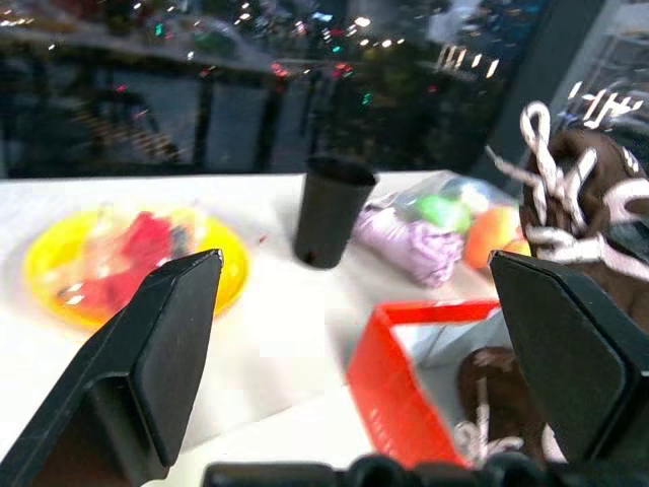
- Identify whichever of point [58, 278] and the black cup located at [328, 211] lies farther from the camera.
- The black cup located at [328, 211].
- So how far away from us is point [52, 227] in this picture? (in meters) A rough figure will do.
- Around 0.36 m.
- What depth would a depth sensor at the camera report for point [440, 346]? (in meters) A rough figure will do.
- Around 0.35 m.
- What's the depth to point [312, 262]? (in meters) A rough figure will do.
- Around 0.45 m.
- distance from camera to point [207, 410]? (in meters) A rough figure will do.
- Around 0.28 m.
- Depth reading at point [194, 446]? (in meters) A rough figure will do.
- Around 0.25 m.
- Estimate the camera's range to point [5, 305]. (in meters) A rough figure will do.
- Around 0.30 m.
